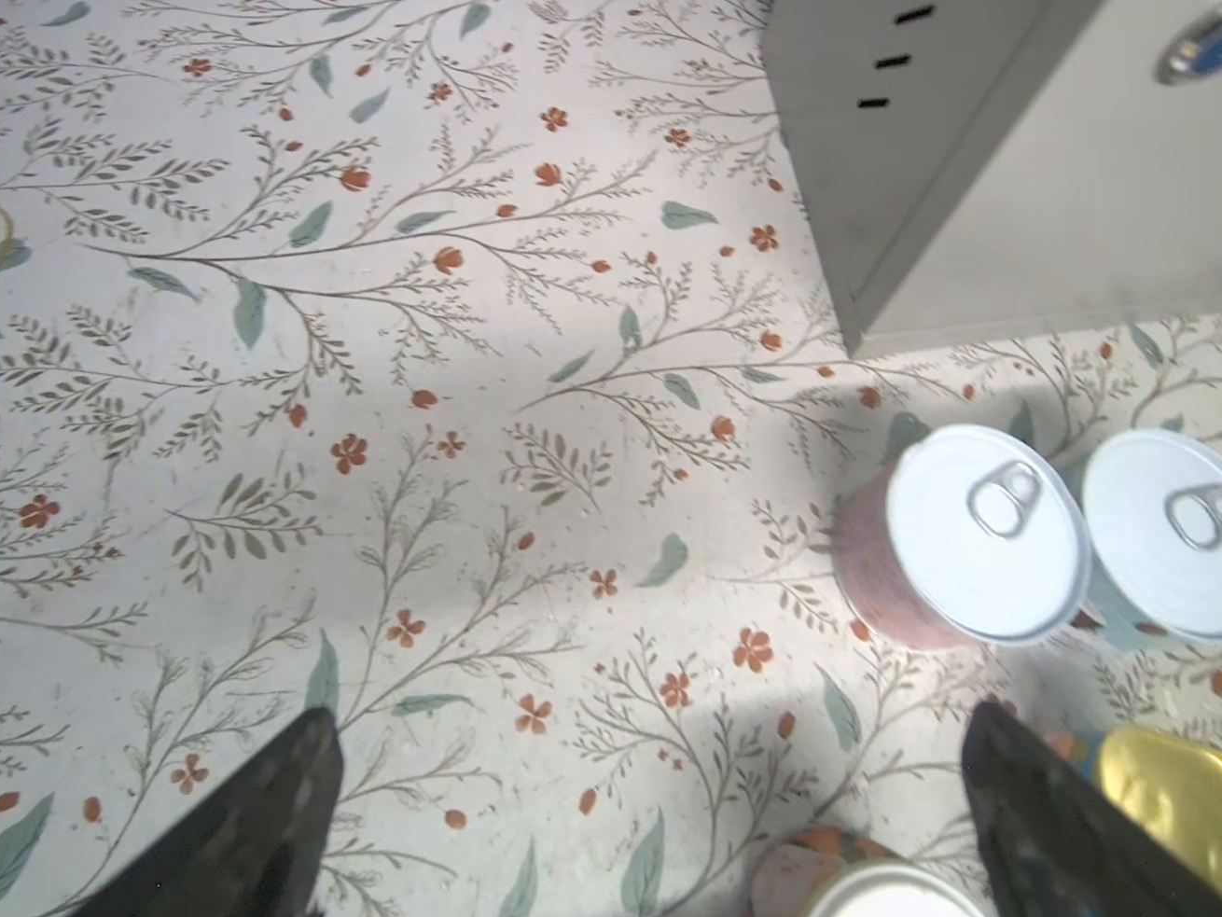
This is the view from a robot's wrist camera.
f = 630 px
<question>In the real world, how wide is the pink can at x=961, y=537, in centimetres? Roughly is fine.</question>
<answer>9 cm</answer>
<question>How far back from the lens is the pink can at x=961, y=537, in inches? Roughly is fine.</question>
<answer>9 in</answer>
